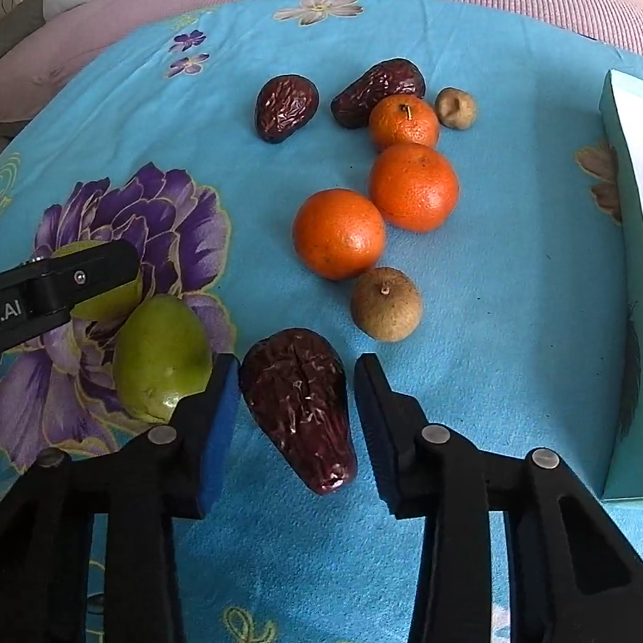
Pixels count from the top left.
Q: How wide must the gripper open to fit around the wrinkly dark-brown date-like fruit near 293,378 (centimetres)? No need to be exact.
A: 3 cm
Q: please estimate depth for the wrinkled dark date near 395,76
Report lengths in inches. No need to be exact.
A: 7 in
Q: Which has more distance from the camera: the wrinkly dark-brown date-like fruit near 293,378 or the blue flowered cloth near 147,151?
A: the blue flowered cloth
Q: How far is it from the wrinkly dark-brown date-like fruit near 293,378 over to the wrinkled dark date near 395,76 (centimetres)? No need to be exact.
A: 17 cm
